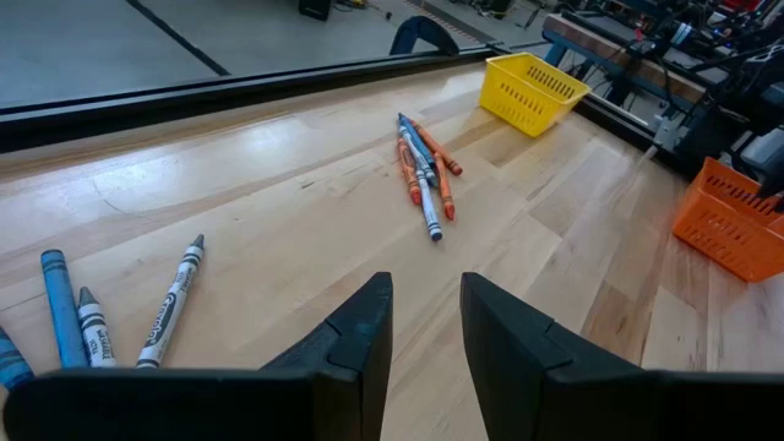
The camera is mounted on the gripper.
<question>Is the red-orange crayon at (x=445, y=189) positioned less than 6.9 in from the arm's fingertips?
[a] No
[b] Yes</question>
<answer>a</answer>
<question>Which way should I jog the tool to line it up with the blue crayon at (x=53, y=259), left or right?
[a] right
[b] left</question>
<answer>b</answer>
<question>How far from the camera would you say the blue crayon at (x=53, y=259) is?
[a] 3.5 in
[b] 14.7 in
[c] 7.2 in</question>
<answer>c</answer>
